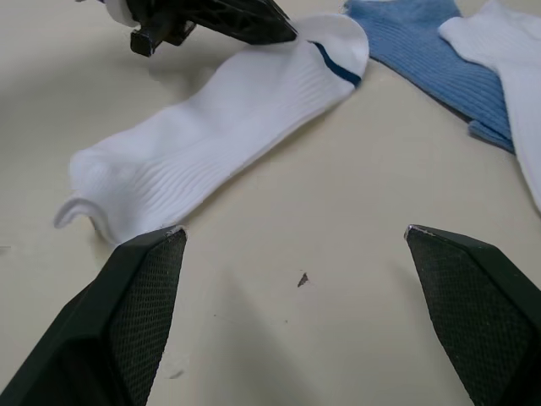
1. Determine whether the point at (167, 192) is located at a distance greater than 2.8 inches from the camera.
A. Yes B. No
A. Yes
2. how much further back is the point at (484, 63) compared to the point at (155, 320)
A. 1.2 inches B. 4.9 inches C. 2.4 inches D. 9.9 inches
B. 4.9 inches
3. Pick the farther one: the point at (216, 349) or the point at (150, 375).
A. the point at (150, 375) B. the point at (216, 349)
B. the point at (216, 349)
